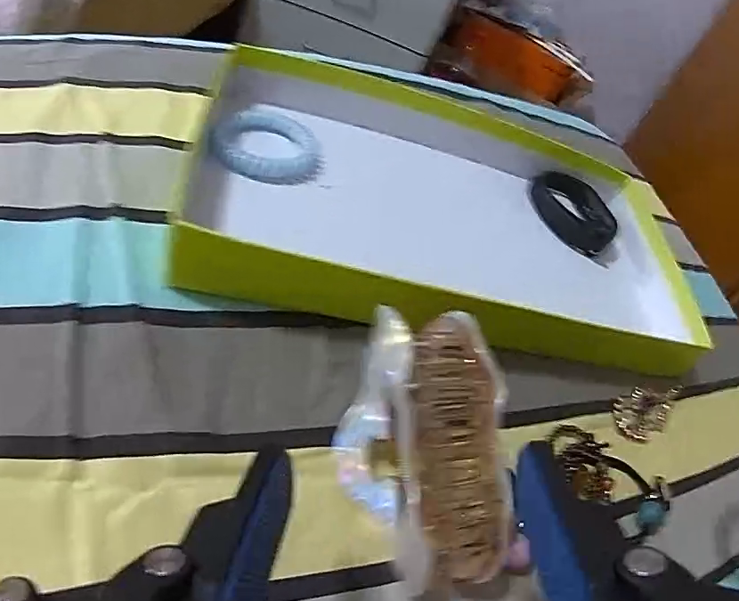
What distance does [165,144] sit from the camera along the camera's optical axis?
25.1cm

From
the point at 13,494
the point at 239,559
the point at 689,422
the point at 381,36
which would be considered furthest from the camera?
the point at 381,36

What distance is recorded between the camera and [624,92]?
1346 mm

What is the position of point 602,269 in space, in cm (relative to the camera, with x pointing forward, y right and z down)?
(32.0, 14.5, -2.0)

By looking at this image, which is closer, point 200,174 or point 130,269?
point 130,269

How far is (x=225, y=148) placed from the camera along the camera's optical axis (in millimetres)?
252

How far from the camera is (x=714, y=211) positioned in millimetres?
883

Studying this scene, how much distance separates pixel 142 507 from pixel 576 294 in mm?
245

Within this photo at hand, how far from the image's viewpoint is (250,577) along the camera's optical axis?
0.268ft

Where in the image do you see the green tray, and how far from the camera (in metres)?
[410, 289], 0.206 metres

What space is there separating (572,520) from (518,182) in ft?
0.944

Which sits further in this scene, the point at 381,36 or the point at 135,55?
the point at 381,36

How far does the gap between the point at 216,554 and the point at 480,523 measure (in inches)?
3.27

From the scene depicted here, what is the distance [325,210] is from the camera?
259mm

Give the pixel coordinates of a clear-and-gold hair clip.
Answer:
[446, 458]

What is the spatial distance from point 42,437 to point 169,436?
1.73 inches

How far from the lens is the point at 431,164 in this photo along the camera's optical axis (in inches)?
12.49

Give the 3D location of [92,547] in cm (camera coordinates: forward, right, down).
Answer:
(13.7, -8.4, 7.3)

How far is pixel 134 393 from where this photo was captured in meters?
0.173
